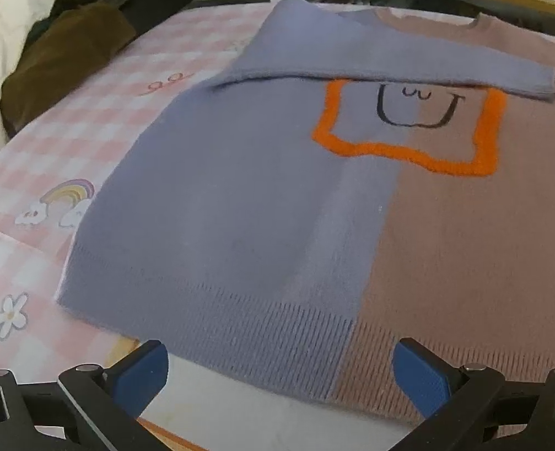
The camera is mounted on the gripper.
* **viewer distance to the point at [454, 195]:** 22.8 cm
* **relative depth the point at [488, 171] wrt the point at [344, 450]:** 8.3 cm
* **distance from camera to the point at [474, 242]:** 20.4 cm
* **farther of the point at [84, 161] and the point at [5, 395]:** the point at [84, 161]
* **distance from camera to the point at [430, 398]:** 10.1 cm
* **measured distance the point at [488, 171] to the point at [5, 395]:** 26.5 cm
